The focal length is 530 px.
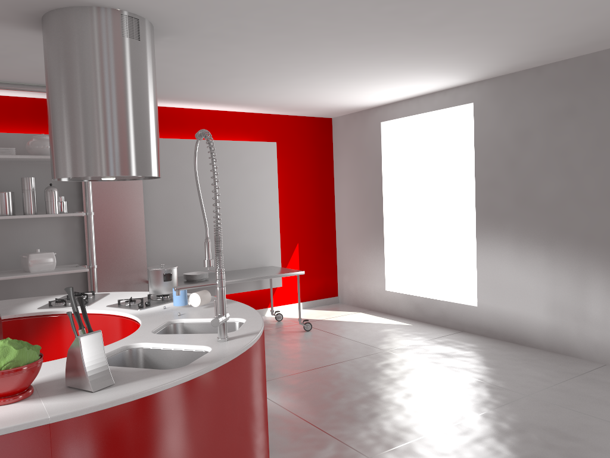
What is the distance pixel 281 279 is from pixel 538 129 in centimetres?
339

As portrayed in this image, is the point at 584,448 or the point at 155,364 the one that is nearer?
the point at 155,364

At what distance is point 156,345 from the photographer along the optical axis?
2278mm

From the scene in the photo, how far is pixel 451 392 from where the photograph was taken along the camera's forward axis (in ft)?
13.0

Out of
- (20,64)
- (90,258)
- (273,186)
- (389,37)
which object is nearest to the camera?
(389,37)

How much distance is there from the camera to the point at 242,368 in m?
2.15

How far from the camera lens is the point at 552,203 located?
4746mm

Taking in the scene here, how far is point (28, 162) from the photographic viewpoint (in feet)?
16.1

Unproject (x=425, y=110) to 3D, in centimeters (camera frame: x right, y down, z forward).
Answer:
(135, -134, 594)

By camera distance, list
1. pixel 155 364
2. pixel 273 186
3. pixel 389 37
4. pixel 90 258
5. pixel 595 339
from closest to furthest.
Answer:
1. pixel 155 364
2. pixel 389 37
3. pixel 595 339
4. pixel 90 258
5. pixel 273 186

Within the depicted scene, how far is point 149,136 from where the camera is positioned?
3.21 meters

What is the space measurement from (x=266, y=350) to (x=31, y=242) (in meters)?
2.49

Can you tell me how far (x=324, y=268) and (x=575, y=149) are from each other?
370cm

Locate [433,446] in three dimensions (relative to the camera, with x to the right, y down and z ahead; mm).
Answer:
(759, 1278, 3108)

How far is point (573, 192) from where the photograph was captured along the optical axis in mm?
4581

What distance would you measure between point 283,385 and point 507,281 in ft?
8.12

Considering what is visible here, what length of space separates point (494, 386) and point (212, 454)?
109 inches

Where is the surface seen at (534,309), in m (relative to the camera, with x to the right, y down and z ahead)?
(2.15, 0.75, 4.96)

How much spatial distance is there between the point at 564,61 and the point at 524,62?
327mm

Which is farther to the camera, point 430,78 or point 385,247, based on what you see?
point 385,247

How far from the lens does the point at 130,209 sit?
5.50 metres

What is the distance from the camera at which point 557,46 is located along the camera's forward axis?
414 centimetres

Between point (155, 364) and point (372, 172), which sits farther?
point (372, 172)
